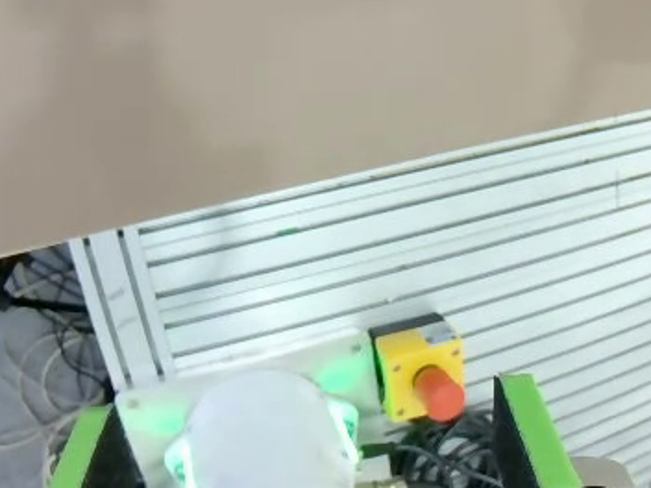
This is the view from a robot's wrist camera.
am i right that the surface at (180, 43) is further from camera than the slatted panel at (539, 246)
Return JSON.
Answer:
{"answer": false}
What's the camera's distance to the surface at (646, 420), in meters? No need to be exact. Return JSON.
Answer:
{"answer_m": 0.79}
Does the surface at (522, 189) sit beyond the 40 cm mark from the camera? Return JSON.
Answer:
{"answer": true}
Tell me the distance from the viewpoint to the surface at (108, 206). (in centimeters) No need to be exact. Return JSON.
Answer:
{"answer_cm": 40}
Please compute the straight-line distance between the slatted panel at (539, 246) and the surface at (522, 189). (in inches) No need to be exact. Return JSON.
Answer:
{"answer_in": 3}
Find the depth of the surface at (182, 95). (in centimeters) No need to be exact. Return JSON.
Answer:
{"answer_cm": 39}
